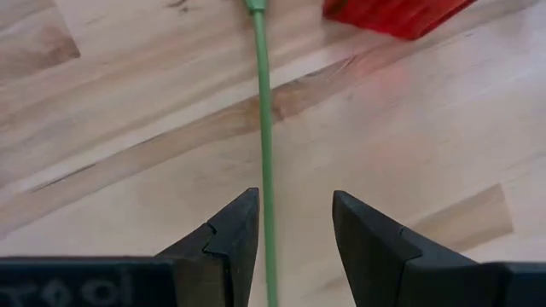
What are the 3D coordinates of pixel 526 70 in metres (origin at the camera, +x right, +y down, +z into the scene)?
(0.137, -0.047, 0.149)

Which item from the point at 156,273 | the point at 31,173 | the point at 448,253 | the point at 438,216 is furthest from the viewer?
the point at 438,216

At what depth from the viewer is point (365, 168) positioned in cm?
14.2

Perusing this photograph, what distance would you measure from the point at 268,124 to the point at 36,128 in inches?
4.05

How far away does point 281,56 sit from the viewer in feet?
0.432

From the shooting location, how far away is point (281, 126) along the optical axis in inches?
5.31

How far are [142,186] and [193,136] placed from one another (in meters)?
0.033

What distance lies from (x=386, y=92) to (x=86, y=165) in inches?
5.82

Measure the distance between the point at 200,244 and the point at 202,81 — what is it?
87mm

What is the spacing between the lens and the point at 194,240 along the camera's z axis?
0.211 feet

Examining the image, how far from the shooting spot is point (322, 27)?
133 millimetres

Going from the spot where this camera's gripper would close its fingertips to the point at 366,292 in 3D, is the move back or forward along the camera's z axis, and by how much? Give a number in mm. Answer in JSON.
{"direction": "back", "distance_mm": 31}

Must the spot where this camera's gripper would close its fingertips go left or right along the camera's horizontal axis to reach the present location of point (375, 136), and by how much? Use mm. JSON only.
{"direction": "right", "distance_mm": 42}

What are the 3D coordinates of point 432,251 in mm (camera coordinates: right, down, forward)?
(36, 22, 62)

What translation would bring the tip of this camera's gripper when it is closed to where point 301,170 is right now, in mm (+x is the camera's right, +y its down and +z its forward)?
(3, -11, 29)

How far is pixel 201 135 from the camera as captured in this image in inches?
5.13

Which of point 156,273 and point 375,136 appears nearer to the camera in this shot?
point 156,273

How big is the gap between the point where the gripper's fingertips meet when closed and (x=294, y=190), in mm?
29

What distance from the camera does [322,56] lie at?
134mm

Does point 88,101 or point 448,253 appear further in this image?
point 88,101

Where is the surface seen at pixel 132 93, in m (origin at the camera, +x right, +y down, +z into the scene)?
(-0.065, -0.028, 0.125)

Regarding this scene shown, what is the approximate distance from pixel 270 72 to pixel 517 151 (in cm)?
14.5

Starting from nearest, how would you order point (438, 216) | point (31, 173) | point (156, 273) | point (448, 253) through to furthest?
1. point (156, 273)
2. point (448, 253)
3. point (31, 173)
4. point (438, 216)

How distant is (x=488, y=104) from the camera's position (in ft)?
0.485

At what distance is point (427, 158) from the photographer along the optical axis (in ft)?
0.480

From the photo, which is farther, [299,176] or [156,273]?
[299,176]

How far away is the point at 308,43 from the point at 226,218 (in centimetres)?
9.5
